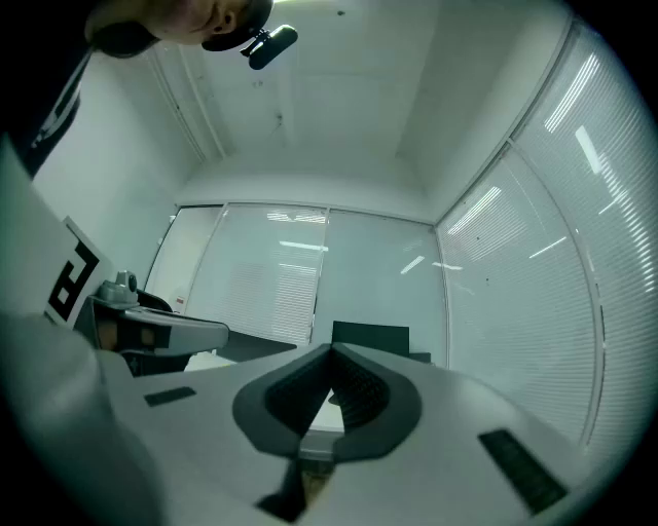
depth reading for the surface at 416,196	1.81m.
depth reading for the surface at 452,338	1.12m.
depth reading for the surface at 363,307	1.29m.
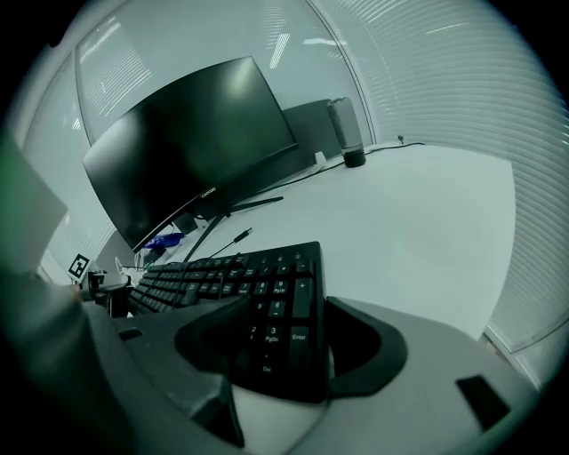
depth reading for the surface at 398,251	0.12m.
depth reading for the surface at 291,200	0.34m.
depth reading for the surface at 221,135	0.30m.
